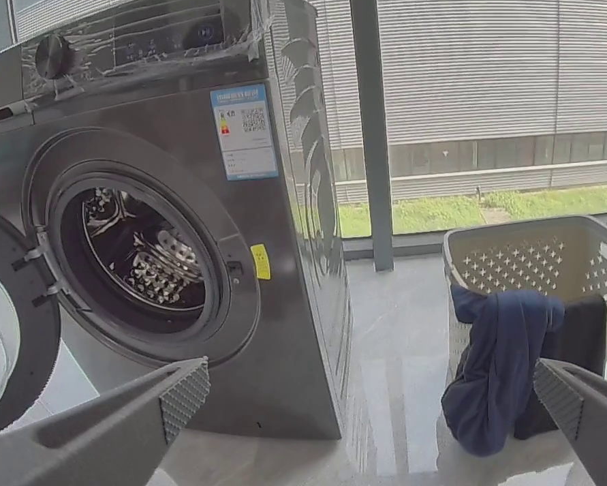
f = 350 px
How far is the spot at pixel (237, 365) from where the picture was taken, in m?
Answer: 0.622 meters
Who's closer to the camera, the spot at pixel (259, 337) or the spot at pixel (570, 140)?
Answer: The spot at pixel (259, 337)
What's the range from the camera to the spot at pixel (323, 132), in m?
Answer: 0.680 meters
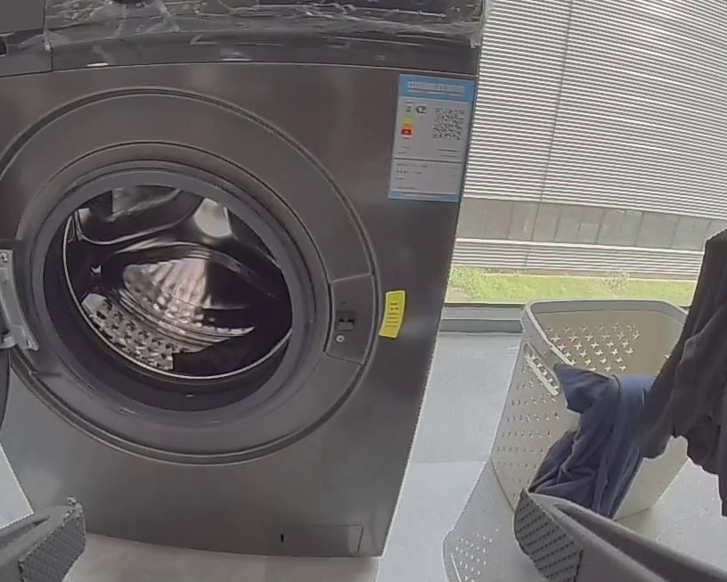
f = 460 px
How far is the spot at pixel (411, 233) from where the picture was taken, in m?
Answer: 0.435 meters
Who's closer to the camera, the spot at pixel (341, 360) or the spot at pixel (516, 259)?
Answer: The spot at pixel (341, 360)
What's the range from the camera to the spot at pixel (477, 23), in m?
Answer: 0.346 meters
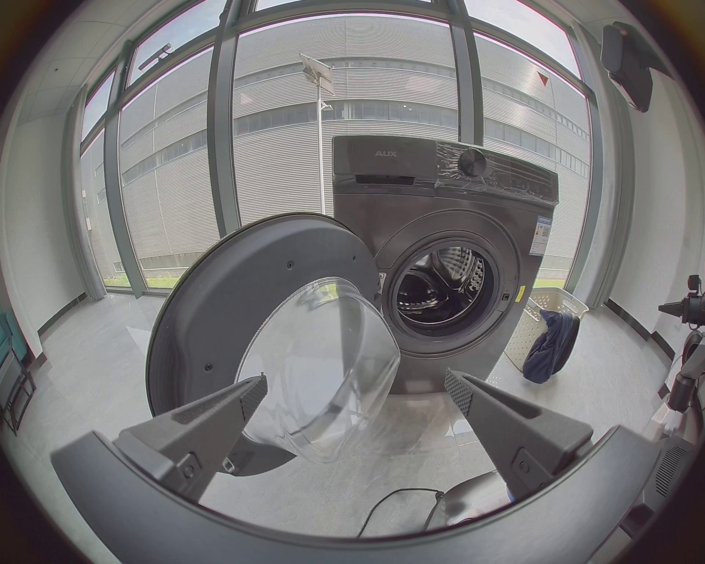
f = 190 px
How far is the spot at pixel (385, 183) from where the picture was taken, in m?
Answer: 0.361 meters
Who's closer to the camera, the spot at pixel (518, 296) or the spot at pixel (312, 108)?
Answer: The spot at pixel (518, 296)
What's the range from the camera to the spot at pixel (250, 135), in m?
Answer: 0.912 meters
